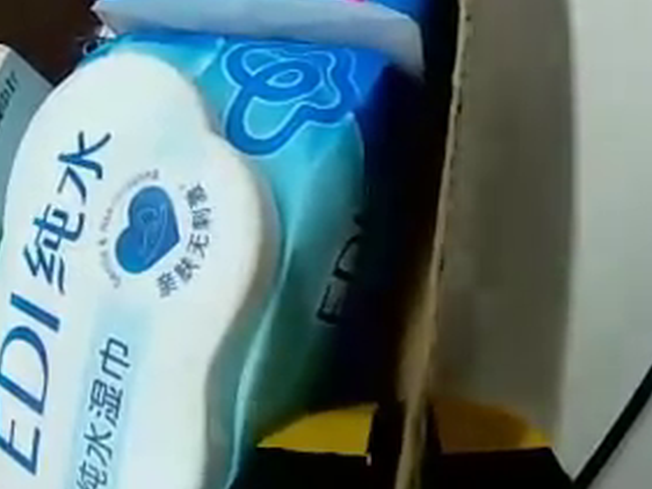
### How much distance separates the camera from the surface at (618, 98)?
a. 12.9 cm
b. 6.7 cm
a

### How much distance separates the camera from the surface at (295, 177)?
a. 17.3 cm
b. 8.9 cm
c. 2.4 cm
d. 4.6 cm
b

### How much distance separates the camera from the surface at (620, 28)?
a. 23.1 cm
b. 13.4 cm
b

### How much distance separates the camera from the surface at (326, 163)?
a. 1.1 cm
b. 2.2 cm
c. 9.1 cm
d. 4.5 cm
c

